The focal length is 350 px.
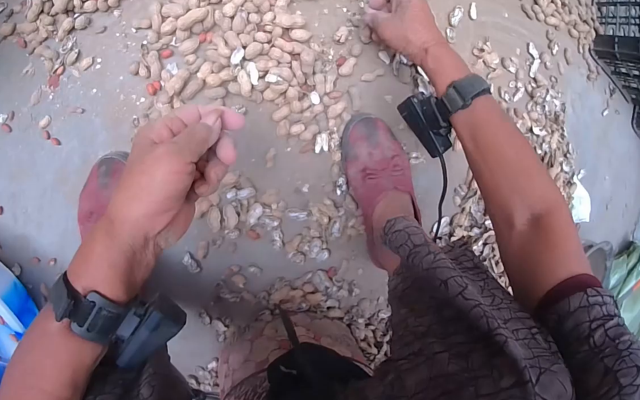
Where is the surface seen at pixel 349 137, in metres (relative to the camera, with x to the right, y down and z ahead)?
(0.040, -0.080, 0.450)

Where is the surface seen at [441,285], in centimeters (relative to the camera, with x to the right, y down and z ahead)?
(8.3, 5.8, 22.4)

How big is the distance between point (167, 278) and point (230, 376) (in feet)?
0.56

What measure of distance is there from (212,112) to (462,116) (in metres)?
0.23

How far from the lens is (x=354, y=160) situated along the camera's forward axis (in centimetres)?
44.8

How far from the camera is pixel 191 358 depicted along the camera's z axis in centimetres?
52.2

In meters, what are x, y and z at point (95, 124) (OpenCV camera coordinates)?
(-0.285, -0.093, 0.372)

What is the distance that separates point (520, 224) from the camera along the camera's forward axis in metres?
0.28

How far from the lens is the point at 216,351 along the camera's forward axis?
0.53 meters

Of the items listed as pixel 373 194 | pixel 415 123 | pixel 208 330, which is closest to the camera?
pixel 415 123

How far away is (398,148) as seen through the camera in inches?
18.43

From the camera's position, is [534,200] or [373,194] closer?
[534,200]

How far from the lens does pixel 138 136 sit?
0.22 meters

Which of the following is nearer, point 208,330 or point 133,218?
point 133,218

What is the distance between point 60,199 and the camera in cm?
38.5

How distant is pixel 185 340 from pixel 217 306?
91mm

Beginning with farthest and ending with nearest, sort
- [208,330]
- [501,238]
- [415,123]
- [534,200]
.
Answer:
[208,330] > [415,123] > [501,238] > [534,200]

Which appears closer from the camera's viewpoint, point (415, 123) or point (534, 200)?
point (534, 200)

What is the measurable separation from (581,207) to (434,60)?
0.62 m

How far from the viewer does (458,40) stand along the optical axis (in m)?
0.47

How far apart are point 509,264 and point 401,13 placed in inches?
10.88

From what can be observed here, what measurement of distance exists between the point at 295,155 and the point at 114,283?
31.7 centimetres

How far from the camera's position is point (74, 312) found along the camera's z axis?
17.0 cm
